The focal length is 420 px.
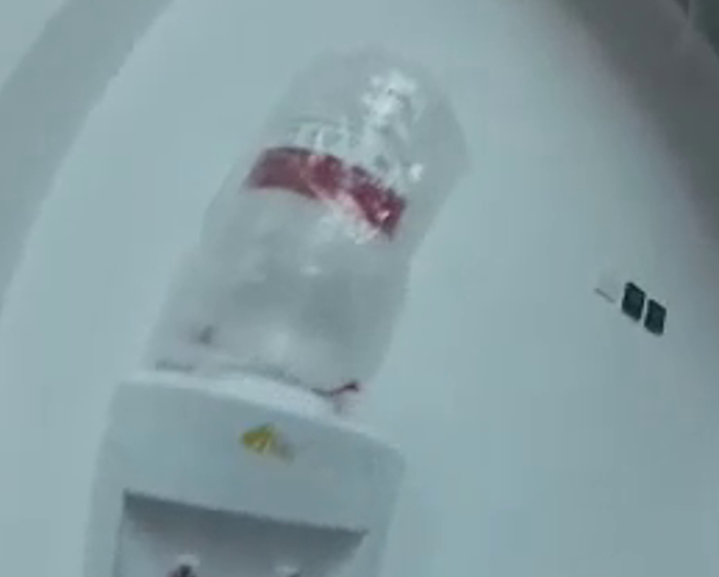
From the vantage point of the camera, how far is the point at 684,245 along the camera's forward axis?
1.16m

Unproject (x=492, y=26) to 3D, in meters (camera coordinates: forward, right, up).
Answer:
(1.020, 0.291, 0.687)

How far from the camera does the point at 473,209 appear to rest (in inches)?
35.59

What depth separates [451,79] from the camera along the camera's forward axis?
94.6 cm

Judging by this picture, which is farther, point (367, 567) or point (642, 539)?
point (642, 539)

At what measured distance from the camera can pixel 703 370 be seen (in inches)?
43.36

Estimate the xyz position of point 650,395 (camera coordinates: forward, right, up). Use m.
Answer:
(0.992, 0.837, -0.275)

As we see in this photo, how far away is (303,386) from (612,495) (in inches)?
36.76

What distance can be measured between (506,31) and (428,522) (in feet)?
3.96

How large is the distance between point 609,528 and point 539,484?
1.053 ft

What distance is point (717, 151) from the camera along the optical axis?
1346 mm

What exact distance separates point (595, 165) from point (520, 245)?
1.299 ft

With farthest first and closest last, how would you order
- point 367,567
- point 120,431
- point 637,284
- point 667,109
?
point 667,109
point 637,284
point 367,567
point 120,431

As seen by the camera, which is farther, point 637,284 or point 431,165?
point 637,284

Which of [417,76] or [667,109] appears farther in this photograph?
[667,109]

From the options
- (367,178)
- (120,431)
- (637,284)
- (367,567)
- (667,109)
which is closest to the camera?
(120,431)

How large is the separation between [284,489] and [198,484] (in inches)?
3.12

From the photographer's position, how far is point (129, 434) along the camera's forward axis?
1.153ft

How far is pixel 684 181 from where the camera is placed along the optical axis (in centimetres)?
121.5

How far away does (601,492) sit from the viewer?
87.6 cm

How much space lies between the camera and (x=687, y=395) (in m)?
1.05

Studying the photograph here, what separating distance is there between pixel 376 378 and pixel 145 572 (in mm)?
501

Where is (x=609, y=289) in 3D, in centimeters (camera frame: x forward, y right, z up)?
(100.1, 65.2, 2.7)
